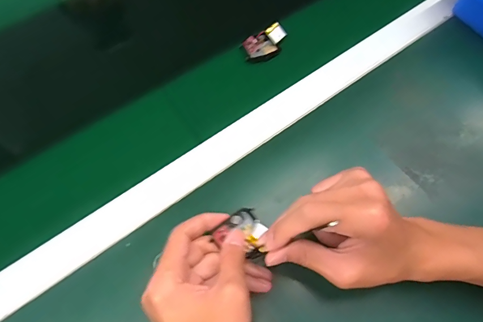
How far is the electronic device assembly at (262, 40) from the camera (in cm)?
46.5
